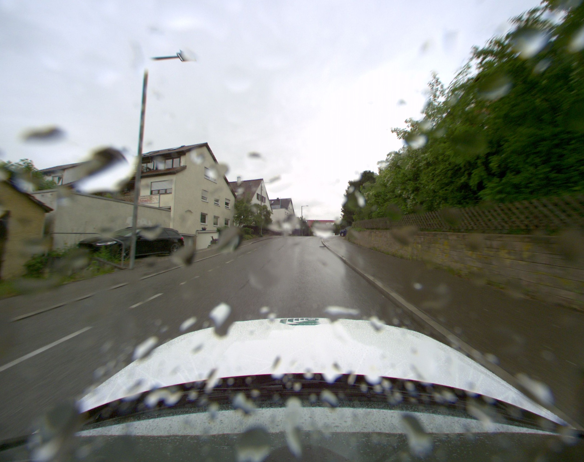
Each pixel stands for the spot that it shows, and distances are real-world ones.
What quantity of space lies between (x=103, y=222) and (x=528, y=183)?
15.7 metres

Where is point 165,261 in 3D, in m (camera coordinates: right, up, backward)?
(-5.58, -1.32, -10.75)

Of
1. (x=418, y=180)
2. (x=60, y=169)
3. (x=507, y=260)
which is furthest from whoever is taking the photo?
(x=60, y=169)

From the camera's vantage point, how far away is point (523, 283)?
15.4 feet

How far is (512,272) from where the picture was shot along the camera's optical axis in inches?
195

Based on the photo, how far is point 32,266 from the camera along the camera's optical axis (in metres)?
8.84

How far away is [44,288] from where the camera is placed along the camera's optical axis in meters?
6.06

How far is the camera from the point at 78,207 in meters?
10.6

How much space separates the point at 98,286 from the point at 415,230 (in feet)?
35.6

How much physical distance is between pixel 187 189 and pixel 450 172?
23.6 metres

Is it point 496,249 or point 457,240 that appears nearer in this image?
point 496,249

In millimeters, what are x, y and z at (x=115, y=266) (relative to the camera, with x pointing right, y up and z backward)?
(-6321, -1250, -8730)

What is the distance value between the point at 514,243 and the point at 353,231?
54.4 ft

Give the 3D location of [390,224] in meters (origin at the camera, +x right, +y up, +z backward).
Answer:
(4.97, 0.35, -12.03)

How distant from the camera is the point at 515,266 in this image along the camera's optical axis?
4.86 metres

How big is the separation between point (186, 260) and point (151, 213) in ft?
16.2

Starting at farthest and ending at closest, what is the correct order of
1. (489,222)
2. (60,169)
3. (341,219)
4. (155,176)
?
(341,219), (60,169), (155,176), (489,222)

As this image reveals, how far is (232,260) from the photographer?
11.6 meters

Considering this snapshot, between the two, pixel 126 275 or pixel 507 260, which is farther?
pixel 126 275

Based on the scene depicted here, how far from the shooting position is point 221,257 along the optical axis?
1260 centimetres

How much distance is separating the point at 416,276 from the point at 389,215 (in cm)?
848

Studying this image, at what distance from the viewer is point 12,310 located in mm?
4600

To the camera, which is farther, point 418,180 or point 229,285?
point 418,180
